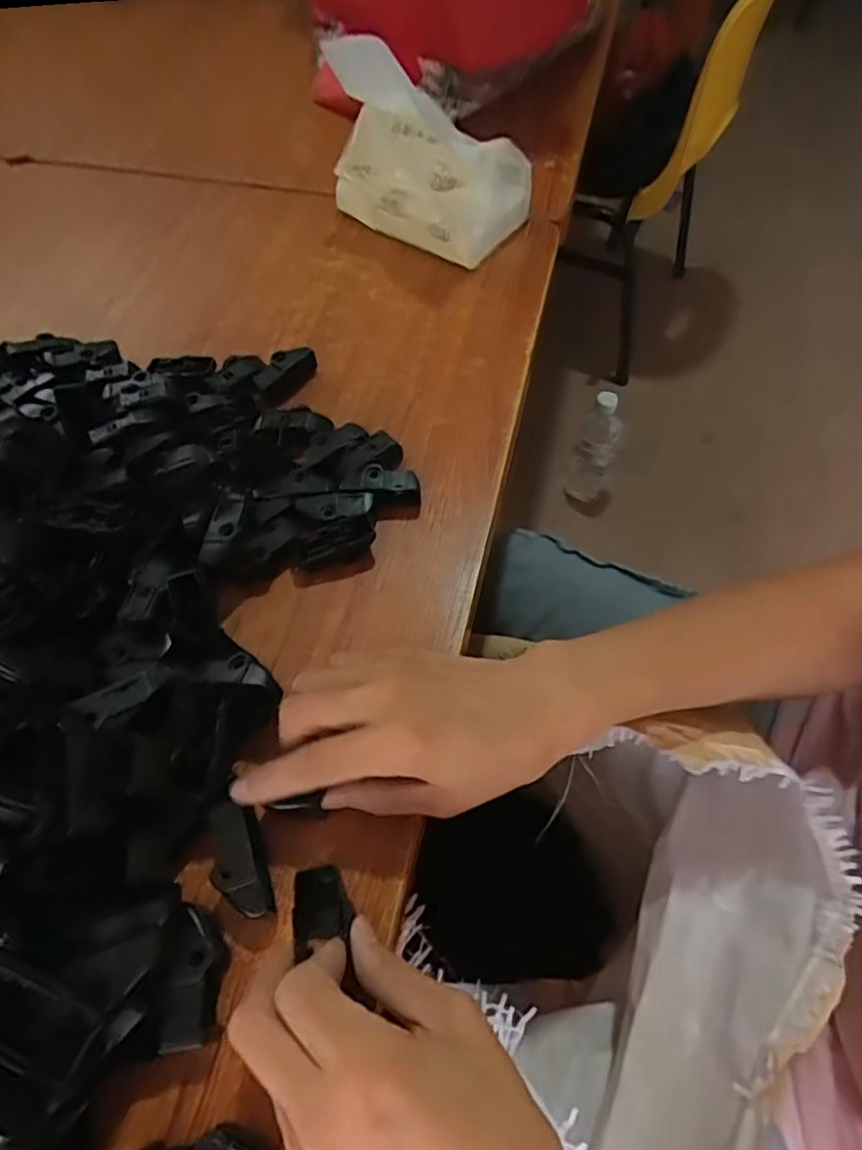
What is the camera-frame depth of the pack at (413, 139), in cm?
45.8
